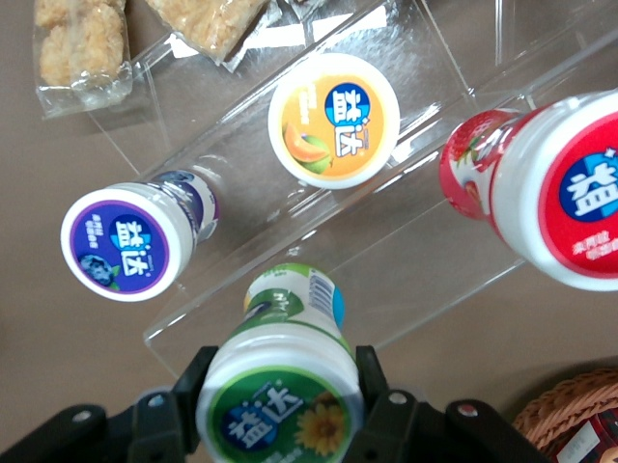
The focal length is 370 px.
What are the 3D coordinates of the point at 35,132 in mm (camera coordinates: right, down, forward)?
(-243, -87, 323)

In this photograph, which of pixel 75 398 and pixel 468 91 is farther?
pixel 75 398

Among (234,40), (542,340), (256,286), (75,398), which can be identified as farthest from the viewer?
(75,398)

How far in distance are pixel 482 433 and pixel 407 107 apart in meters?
0.270

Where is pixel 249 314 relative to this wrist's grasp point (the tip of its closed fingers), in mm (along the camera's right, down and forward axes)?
(-16, -19, -3)

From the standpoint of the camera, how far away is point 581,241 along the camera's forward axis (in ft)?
0.326

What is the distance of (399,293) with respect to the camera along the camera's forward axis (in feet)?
0.658

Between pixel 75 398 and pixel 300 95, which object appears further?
pixel 75 398

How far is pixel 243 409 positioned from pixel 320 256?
96 millimetres

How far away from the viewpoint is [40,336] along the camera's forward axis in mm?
376

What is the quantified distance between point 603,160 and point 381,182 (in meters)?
0.102

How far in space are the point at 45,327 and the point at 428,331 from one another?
38.4 cm

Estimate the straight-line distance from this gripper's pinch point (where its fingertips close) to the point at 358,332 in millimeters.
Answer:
64

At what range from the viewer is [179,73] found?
0.998ft

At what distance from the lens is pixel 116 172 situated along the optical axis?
33.0cm

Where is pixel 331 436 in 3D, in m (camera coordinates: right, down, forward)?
(0.006, 0.065, 0.117)

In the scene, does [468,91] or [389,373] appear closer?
[468,91]

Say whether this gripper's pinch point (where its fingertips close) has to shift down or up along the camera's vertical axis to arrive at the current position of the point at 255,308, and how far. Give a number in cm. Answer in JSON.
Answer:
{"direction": "up", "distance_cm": 2.1}

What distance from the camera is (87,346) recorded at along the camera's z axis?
1.240 ft

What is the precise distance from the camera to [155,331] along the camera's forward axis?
0.669 ft

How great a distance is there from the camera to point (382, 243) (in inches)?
7.65

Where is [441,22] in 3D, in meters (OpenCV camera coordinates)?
(0.102, -0.166, 0.292)

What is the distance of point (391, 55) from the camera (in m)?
0.298

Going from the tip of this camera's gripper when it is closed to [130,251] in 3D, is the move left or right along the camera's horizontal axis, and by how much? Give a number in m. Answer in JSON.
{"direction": "left", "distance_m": 0.073}

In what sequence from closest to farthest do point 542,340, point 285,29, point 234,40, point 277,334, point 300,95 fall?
point 277,334
point 300,95
point 234,40
point 285,29
point 542,340

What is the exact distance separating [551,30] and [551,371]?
319mm

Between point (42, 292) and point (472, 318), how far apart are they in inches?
16.69
